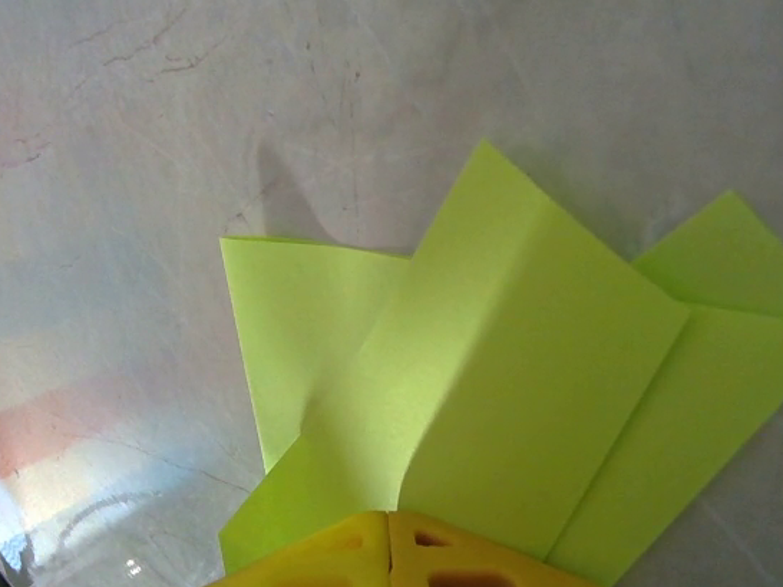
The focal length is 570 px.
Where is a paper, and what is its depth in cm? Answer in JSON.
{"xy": [514, 348], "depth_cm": 6.4}
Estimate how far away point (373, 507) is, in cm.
9.0
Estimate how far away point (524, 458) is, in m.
0.069
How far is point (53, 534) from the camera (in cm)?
27.1
